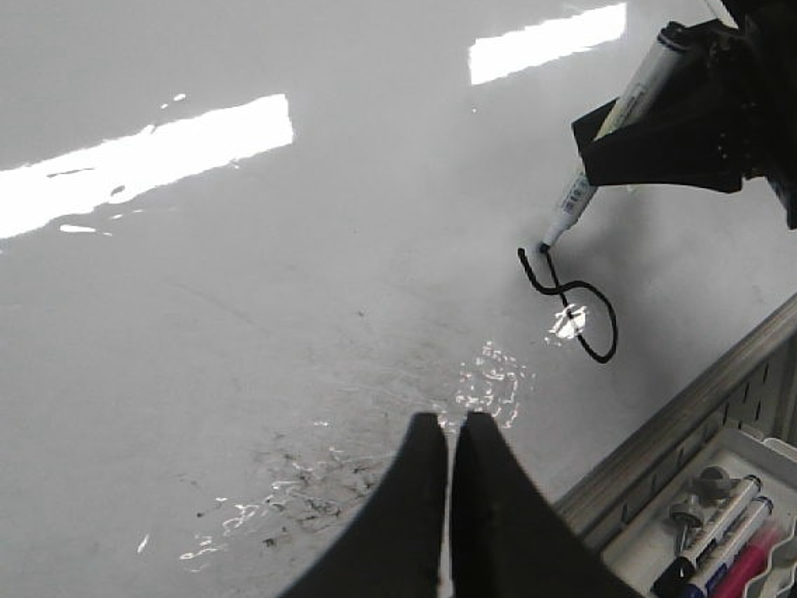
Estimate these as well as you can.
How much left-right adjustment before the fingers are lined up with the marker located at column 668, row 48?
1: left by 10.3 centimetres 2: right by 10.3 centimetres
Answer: 2
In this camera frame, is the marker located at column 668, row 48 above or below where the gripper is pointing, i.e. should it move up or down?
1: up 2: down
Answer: 1
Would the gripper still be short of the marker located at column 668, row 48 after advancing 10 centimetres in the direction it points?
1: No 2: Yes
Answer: 2
